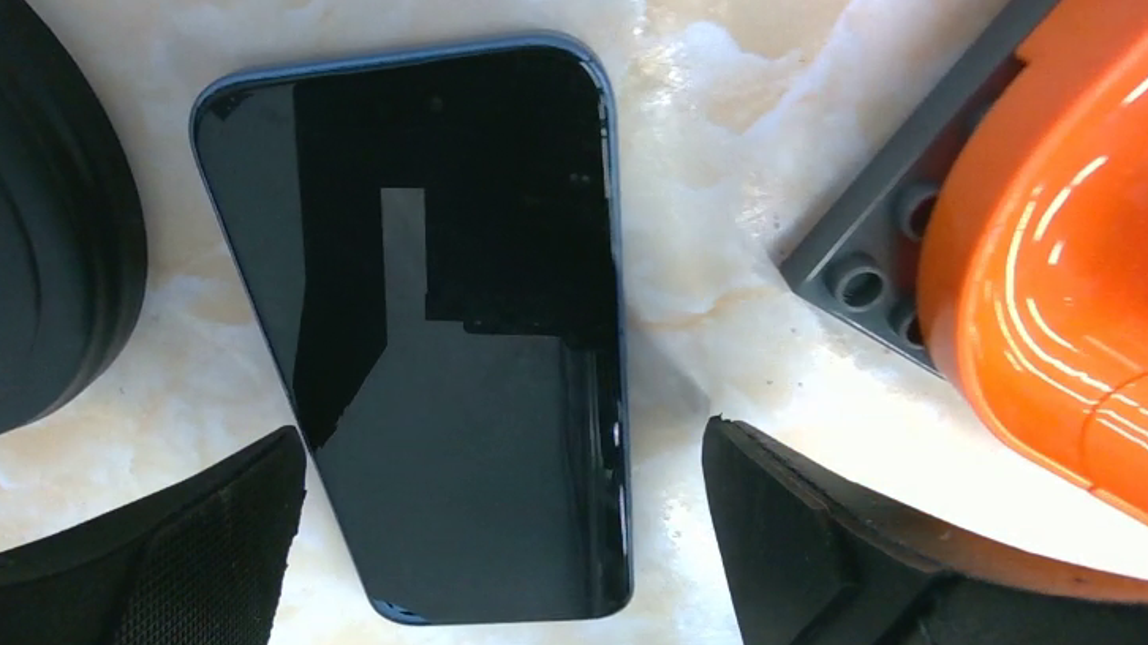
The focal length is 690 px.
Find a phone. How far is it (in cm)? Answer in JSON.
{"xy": [410, 169], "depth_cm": 12.3}
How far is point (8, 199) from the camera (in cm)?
11.3
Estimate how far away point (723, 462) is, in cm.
13.9
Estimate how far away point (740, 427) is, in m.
0.14
